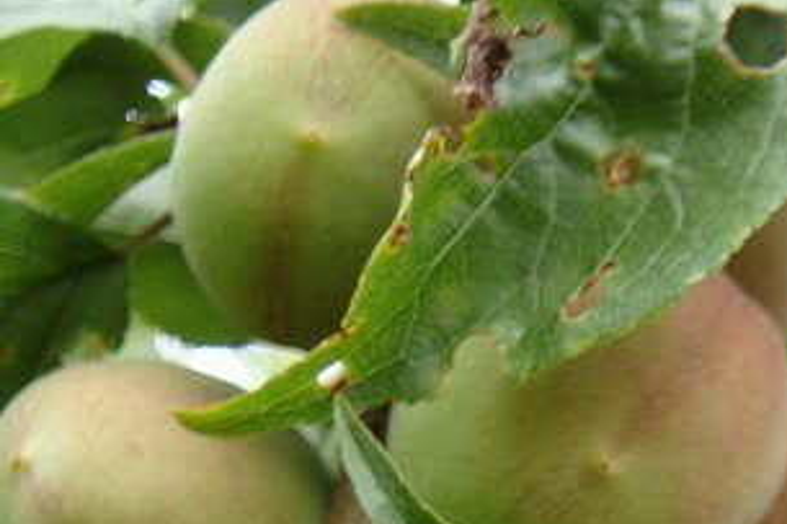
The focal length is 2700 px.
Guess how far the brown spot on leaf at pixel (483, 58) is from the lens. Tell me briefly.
Around 242 millimetres.

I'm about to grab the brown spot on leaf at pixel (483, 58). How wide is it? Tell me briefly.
About 4 millimetres across.

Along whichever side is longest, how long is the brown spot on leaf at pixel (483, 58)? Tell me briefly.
That's around 10 millimetres.

